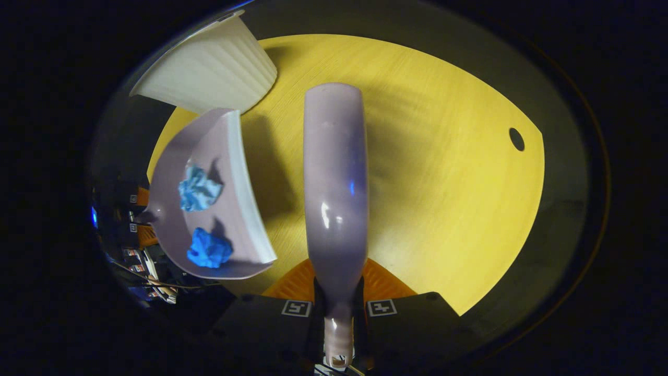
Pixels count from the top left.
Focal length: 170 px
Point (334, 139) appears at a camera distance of 8.7 cm.
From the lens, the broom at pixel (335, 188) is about 8.7 cm away.
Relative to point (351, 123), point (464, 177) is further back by 9.1 cm.
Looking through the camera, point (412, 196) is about 18.9 cm away.
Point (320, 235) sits 9.0 cm from the camera.
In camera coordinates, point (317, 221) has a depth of 9.1 cm.
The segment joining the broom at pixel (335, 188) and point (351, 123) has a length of 4.3 cm.
